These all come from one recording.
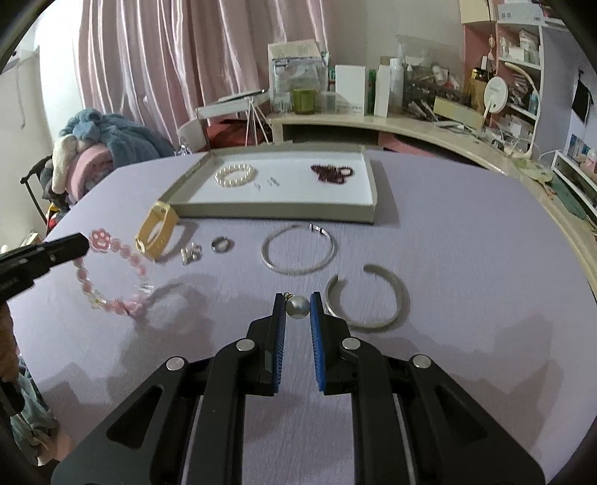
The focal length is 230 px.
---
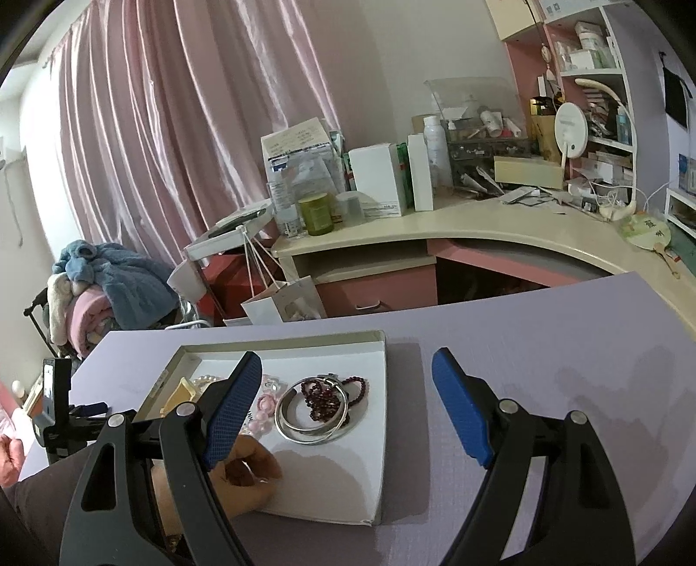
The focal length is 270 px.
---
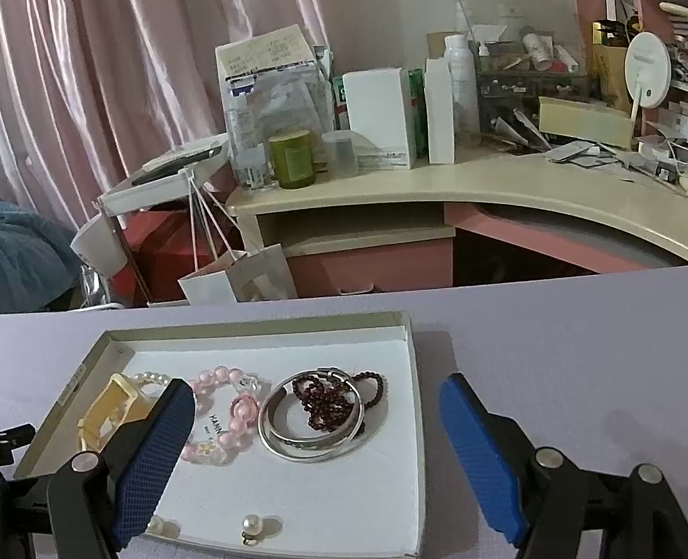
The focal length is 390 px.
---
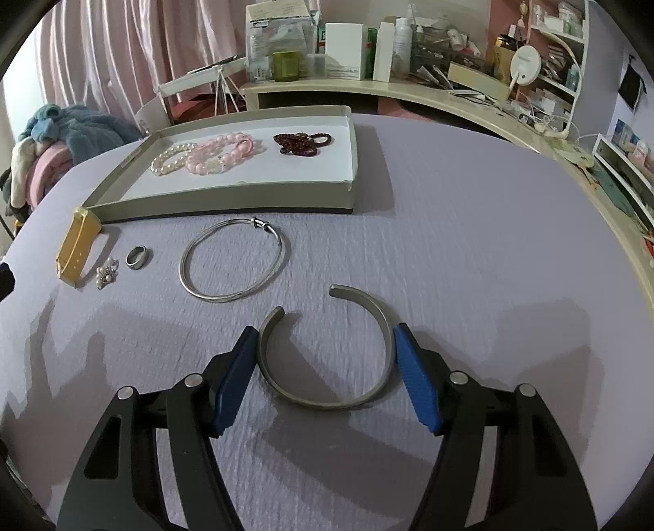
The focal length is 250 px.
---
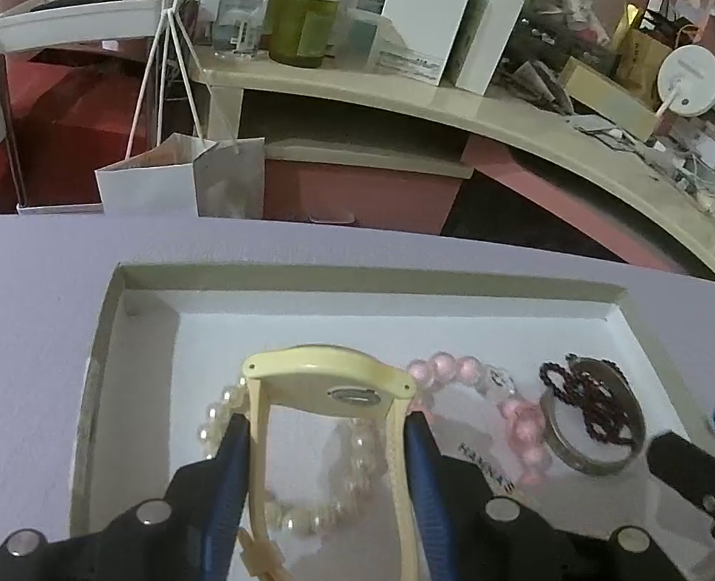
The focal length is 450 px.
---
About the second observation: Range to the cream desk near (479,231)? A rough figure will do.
51 cm
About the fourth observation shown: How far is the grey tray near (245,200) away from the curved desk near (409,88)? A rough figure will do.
66 cm
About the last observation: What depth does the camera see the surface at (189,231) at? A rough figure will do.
24 cm
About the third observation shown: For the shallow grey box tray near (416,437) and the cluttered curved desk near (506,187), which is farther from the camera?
the cluttered curved desk
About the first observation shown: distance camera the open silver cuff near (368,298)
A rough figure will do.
19 cm
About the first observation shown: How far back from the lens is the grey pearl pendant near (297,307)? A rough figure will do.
12 cm
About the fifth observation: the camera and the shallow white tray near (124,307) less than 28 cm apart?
yes
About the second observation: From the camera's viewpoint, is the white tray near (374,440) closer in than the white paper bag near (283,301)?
yes
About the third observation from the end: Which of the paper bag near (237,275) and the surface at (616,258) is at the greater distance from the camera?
the paper bag near (237,275)
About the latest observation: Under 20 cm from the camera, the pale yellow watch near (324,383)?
yes
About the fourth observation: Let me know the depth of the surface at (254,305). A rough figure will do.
14 cm
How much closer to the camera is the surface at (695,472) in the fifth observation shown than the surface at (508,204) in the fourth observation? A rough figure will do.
8 cm
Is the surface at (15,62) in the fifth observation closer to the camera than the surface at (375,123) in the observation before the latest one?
no
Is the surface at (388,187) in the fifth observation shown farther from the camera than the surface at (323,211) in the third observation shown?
no
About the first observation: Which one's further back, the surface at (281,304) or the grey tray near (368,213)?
the grey tray near (368,213)
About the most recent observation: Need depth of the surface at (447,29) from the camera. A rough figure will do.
55 cm
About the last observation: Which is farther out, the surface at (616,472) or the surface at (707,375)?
the surface at (707,375)
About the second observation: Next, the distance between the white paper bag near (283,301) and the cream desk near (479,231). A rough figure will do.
48 cm
